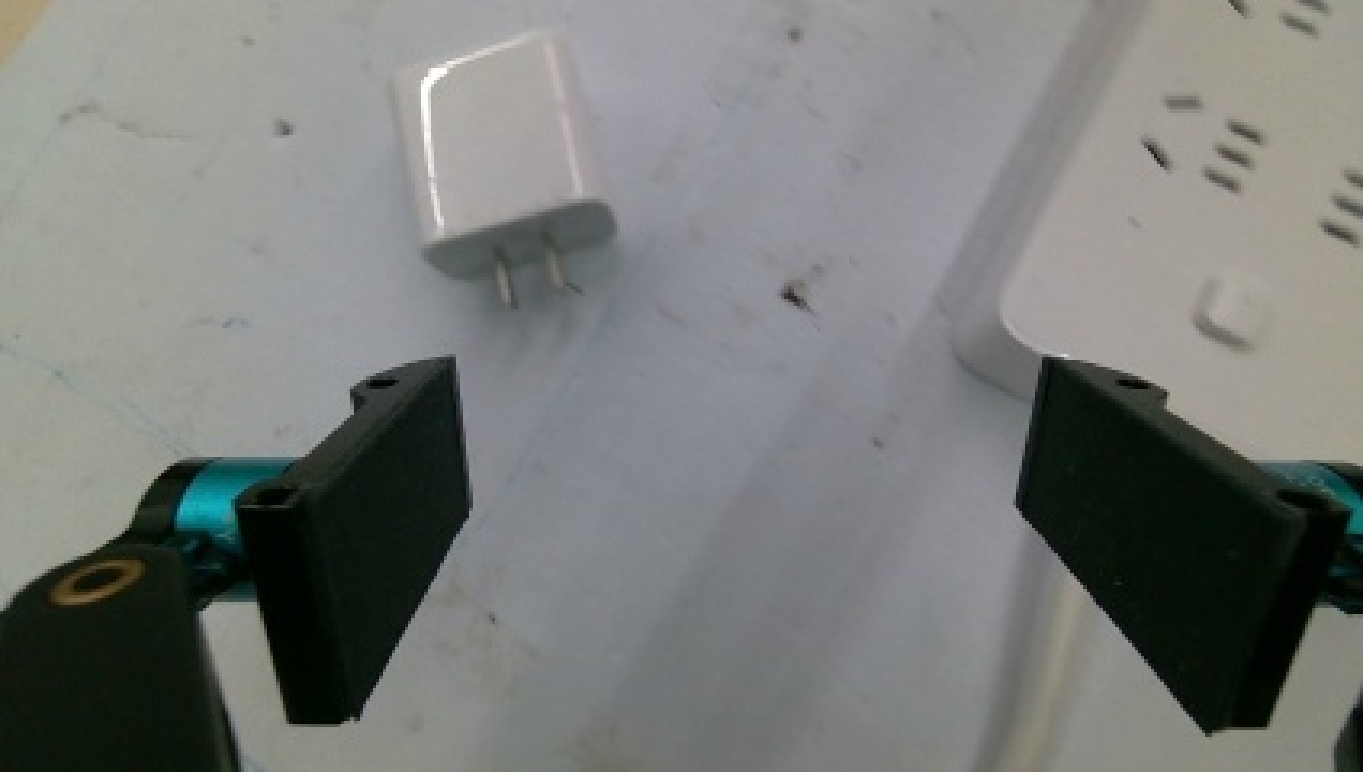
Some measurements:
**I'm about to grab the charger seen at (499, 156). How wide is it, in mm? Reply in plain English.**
Edge to edge, the charger seen at (499, 156) spans 43 mm.

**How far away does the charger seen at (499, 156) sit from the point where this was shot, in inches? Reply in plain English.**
The distance between the lens and the charger seen at (499, 156) is 6.4 in.

